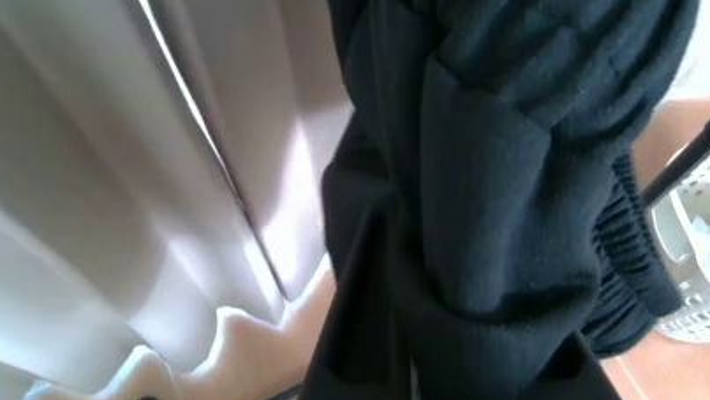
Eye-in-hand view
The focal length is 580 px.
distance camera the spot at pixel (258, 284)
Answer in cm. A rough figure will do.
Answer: 97 cm
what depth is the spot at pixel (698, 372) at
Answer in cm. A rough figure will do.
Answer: 114 cm
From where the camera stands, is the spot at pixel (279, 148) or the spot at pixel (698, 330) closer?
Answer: The spot at pixel (279, 148)
